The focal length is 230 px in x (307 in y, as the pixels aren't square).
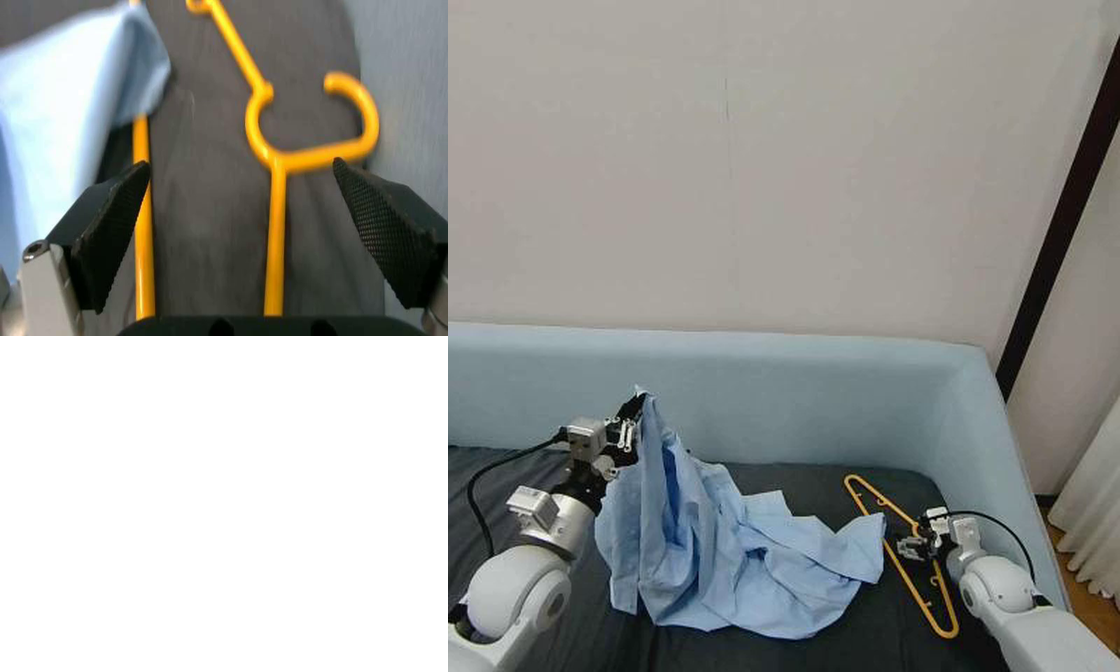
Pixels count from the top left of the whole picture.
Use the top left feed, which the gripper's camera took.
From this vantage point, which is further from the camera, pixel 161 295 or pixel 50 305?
pixel 161 295

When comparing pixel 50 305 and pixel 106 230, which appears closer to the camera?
pixel 50 305

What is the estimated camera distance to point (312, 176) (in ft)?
0.620

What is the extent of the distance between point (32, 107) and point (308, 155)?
21.3 centimetres

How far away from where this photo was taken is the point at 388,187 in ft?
0.296

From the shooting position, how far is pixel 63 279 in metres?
0.064

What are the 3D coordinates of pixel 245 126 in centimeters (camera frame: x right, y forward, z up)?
(2.0, 19.9, 2.8)

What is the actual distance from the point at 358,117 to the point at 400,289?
0.167 m

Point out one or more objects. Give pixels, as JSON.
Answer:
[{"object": "yellow hanger", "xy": [275, 209]}]

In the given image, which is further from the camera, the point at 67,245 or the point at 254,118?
the point at 254,118

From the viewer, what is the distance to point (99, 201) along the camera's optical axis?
8.6cm

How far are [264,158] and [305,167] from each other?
0.111 feet

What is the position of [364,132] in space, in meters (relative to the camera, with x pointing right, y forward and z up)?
(0.131, 0.209, 0.026)

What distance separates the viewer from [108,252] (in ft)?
0.269

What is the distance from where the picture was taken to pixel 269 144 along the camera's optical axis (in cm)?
19.7

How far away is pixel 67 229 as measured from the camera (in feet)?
0.245

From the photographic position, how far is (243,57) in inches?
8.29

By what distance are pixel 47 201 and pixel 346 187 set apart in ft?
0.605
